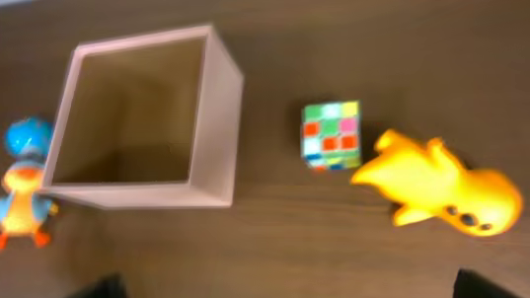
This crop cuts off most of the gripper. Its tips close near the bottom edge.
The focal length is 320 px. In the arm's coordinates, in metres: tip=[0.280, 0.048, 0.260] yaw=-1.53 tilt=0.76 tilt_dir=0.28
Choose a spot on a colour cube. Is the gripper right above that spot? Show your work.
Colour cube: at (331, 152)
Going straight down, the gripper lands at: (337, 277)
Gap right in the picture ≈ 0.002 m
Gap up in the picture ≈ 0.124 m
Picture right, in the arm's axes = (cos(yaw), sin(yaw)) = (cos(-1.53), sin(-1.53)) = (0.041, -0.999)
Picture up, in the arm's axes = (-sin(yaw), cos(yaw)) = (0.999, 0.041)
Move = gap right × picture right + gap up × picture up = 0.002 × (0.041, -0.999) + 0.124 × (0.999, 0.041) = (0.124, 0.003) m
Goal = tip + move = (0.280, 0.048) + (0.124, 0.003) = (0.404, 0.051) m
Distance to move = √(0.124² + 0.003²) = 0.124 m
Lined up (within 0.02 m)? 0.124 ≥ 0.02, so no
